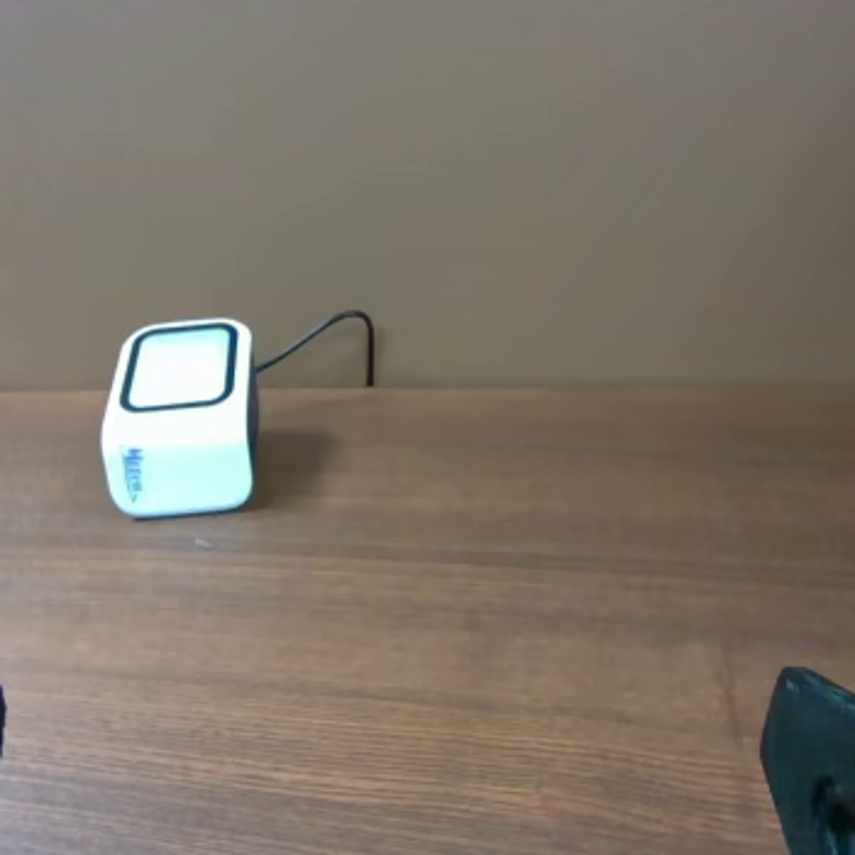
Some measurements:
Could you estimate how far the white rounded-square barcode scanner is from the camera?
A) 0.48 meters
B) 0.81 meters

A) 0.48 meters

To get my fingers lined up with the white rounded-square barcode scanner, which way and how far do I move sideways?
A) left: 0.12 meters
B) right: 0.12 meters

A) left: 0.12 meters

